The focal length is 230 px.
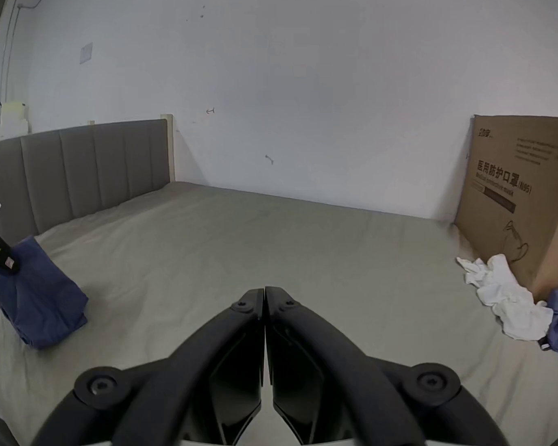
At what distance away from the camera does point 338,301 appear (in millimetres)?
479

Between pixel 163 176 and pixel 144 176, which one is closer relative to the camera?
pixel 144 176

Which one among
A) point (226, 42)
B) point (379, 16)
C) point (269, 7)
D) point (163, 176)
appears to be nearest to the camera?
point (379, 16)

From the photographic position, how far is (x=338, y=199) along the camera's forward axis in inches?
40.57

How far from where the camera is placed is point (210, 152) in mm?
1131

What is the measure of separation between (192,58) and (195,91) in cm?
19.5

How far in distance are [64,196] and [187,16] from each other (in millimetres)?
1114

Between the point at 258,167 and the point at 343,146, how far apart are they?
415mm

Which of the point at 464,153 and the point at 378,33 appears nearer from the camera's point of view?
the point at 378,33

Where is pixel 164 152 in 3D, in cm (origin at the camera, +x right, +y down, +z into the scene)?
(-62.5, -36.7, 111.0)

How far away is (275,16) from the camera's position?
0.759 m

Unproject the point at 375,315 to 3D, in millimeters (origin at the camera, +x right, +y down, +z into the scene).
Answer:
(199, 196, 436)

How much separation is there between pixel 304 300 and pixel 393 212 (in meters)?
0.716

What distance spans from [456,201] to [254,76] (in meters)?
1.104

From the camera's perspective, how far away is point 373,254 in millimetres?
651

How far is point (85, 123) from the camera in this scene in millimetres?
1377

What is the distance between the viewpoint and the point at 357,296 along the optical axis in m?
0.491

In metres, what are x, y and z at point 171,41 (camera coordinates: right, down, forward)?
(-0.609, -1.006, 0.928)

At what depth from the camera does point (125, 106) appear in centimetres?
118.4

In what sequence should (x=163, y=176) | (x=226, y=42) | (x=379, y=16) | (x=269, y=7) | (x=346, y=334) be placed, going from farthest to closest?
(x=163, y=176) > (x=226, y=42) > (x=269, y=7) > (x=379, y=16) > (x=346, y=334)

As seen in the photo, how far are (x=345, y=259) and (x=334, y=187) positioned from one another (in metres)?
0.472

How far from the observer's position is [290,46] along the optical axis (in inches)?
31.98

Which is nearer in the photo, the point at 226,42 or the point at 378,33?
the point at 378,33
